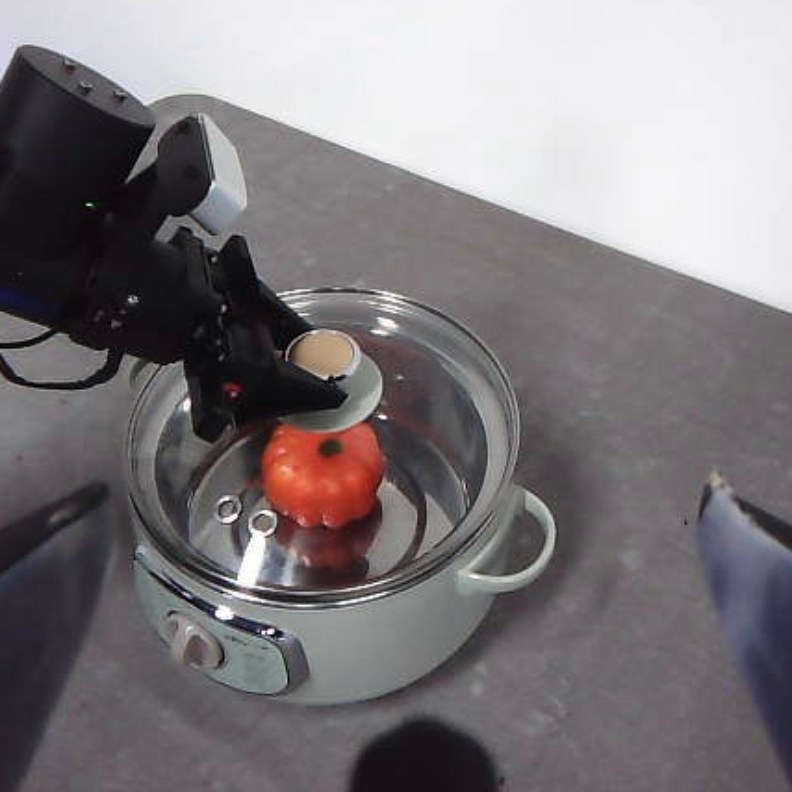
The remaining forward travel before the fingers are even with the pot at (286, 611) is 24.1 cm.
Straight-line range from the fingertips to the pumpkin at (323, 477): 41.3 cm.
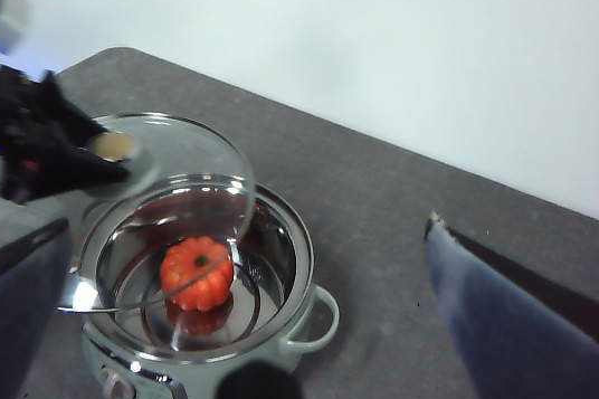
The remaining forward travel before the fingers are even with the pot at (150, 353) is 21.9 cm.
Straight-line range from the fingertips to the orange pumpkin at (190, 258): 42.8 cm.
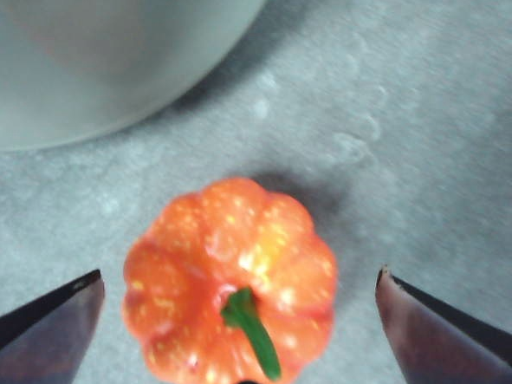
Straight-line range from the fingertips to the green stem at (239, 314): 1.3 cm.
